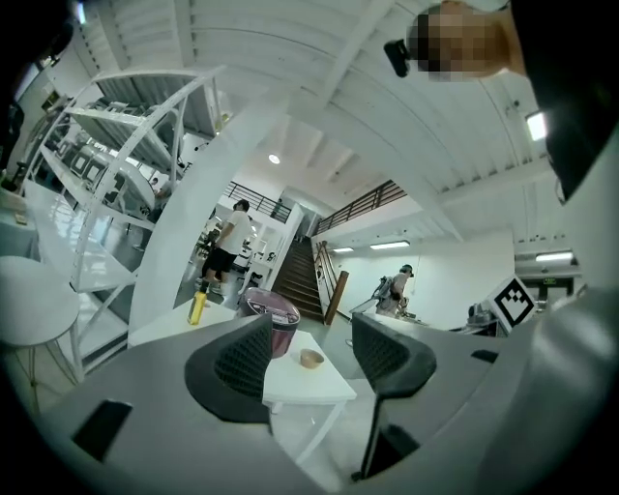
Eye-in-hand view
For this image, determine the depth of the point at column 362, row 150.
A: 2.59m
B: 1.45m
B
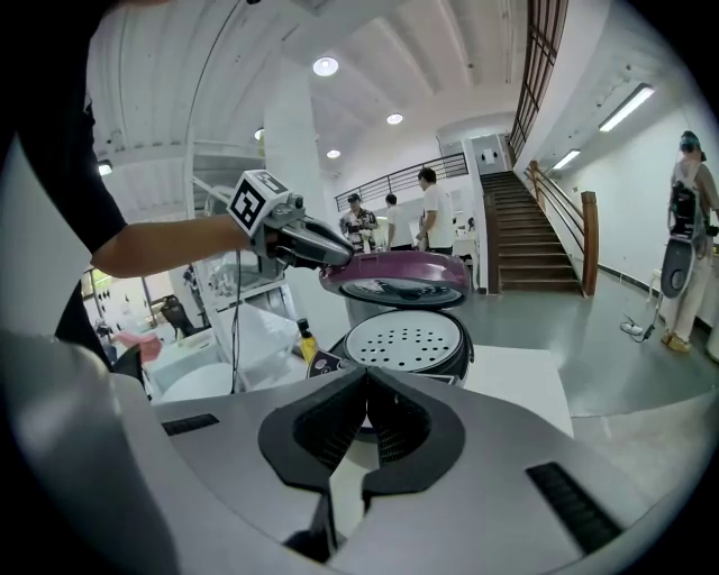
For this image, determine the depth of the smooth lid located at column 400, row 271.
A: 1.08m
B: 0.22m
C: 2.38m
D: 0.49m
B
